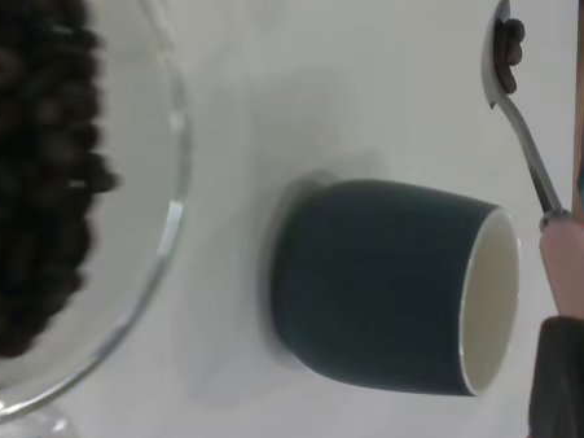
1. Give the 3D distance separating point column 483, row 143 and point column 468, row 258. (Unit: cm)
Roughly 30.3 cm.
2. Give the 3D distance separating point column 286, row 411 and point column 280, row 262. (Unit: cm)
Roughly 7.9 cm.
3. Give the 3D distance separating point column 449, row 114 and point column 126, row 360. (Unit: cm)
Roughly 32.0 cm.
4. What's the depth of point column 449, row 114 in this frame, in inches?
About 20.9 in.
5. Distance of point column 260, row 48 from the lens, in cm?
Around 33.8 cm.
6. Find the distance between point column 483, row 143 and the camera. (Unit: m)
Roughly 0.593 m.
